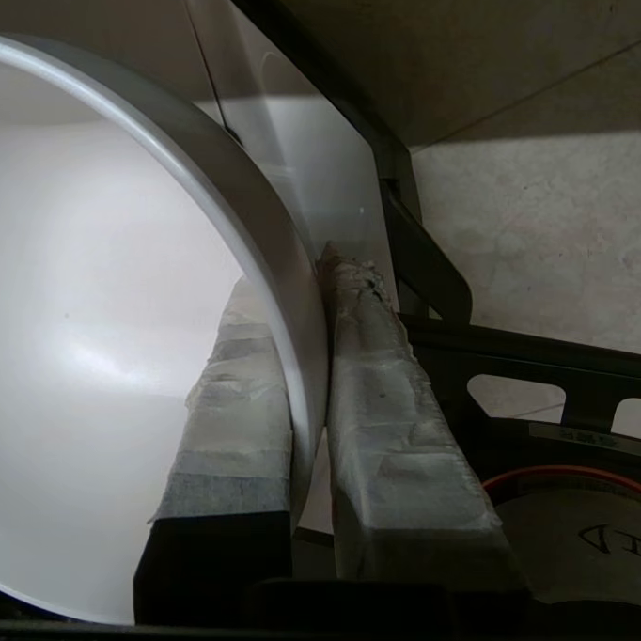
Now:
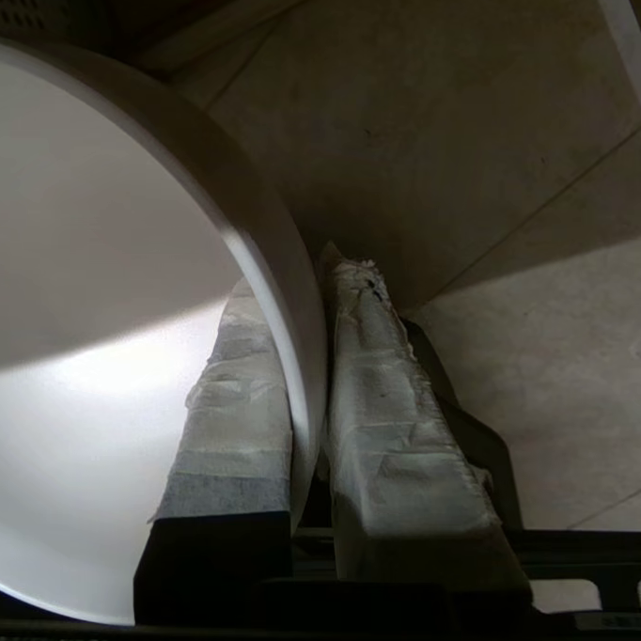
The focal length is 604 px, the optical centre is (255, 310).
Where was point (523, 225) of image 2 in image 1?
[560, 82]
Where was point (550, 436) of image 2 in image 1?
[504, 326]
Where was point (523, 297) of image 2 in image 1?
[530, 167]
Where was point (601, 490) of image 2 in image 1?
[534, 392]
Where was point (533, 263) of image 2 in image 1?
[555, 131]
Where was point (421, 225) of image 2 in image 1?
[449, 53]
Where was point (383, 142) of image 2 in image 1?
out of view
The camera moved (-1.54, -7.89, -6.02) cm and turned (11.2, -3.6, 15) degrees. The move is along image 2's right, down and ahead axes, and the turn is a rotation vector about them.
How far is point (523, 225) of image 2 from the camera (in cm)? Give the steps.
Same point in image 1: (560, 82)
Lens distortion: small
Corrected for the turn = (560, 82) rotated by (-11.2, 3.6, -15) degrees = (534, 131)
Disparity in y = 131 - 225 = -94 px
Pixels from centre = 131 - 310 = -179 px
Depth = (focal length · move down - pixels from centre · move ahead) / disparity = (604 · (-7.89) - (-179) · (-6.02)) / (-94) = (-4765.56 - 1077.58) / (-94) = -5843.14 / (-94) = 62.2 cm
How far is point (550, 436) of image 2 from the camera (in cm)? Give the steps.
Same point in image 1: (504, 326)
Lens distortion: small
Corrected for the turn = (504, 326) rotated by (-11.2, 3.6, -15) degrees = (564, 373)
Disparity in y = 373 - 436 = -63 px
Pixels from centre = 373 - 310 = 63 px
Depth = (focal length · move down - pixels from centre · move ahead) / disparity = (604 · (-7.89) - 63 · (-6.02)) / (-63) = (-4765.56 - (-379.26)) / (-63) = -4386.3 / (-63) = 69.6 cm
